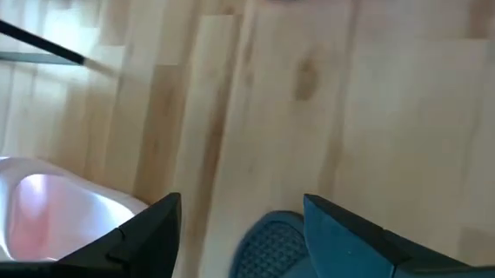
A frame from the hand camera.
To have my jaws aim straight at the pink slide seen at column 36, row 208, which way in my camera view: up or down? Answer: down
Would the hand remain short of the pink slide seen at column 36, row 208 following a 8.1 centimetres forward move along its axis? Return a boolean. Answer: true
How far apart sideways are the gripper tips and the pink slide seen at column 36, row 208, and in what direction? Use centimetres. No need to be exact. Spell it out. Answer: left by twenty-four centimetres
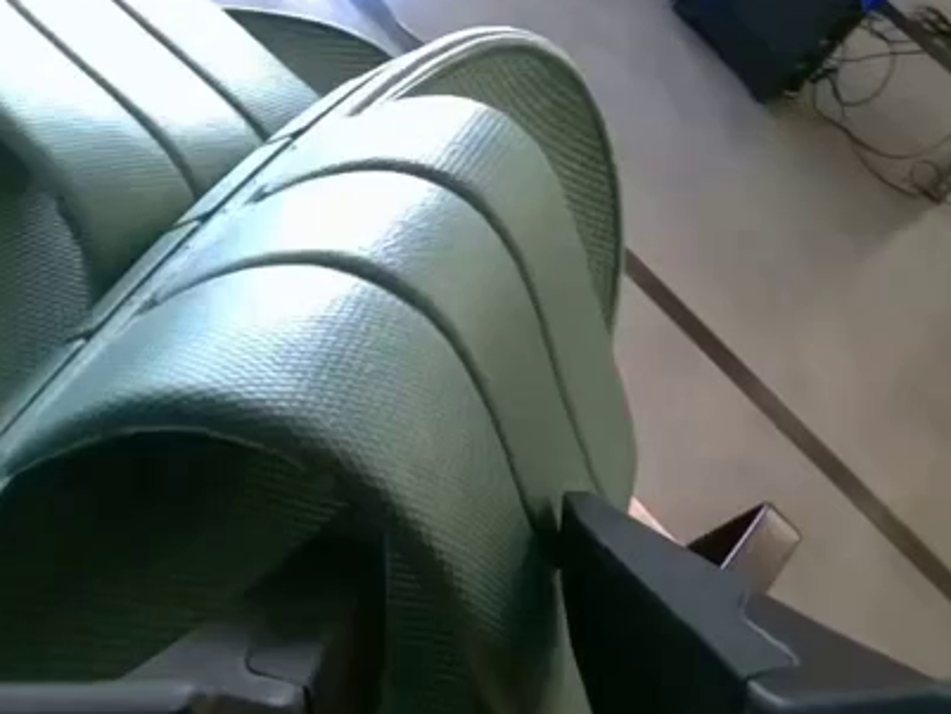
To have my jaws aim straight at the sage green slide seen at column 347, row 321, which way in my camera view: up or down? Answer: up
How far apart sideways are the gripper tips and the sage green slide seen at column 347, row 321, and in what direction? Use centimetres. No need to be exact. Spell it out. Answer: left by two centimetres
